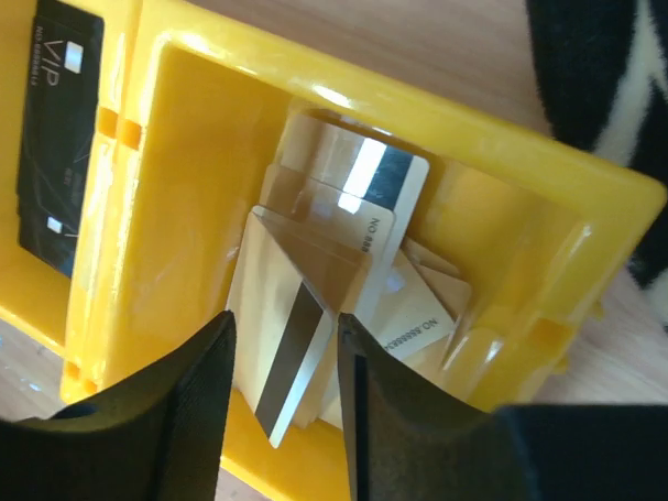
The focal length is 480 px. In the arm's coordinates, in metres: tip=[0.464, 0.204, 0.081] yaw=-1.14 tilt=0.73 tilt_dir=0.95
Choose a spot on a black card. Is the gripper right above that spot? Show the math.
Black card: pixel (65, 50)
Where the gripper would land: (317, 300)
Gap right in the image ≈ -0.121 m
Gap up in the image ≈ 0.093 m
Image right, in the arm's axes = (cos(yaw), sin(yaw)) = (cos(-1.14), sin(-1.14)) = (0.418, -0.909)
Image up, in the arm's axes = (-sin(yaw), cos(yaw)) = (0.909, 0.418)
Move = gap right × image right + gap up × image up = -0.121 × (0.418, -0.909) + 0.093 × (0.909, 0.418) = (0.034, 0.149) m
New position = tip + move = (0.464, 0.204) + (0.034, 0.149) = (0.498, 0.353) m
Length of the move = √(0.034² + 0.149²) = 0.153 m
Lined up (within 0.02 m)? 0.153 ≥ 0.02, so no
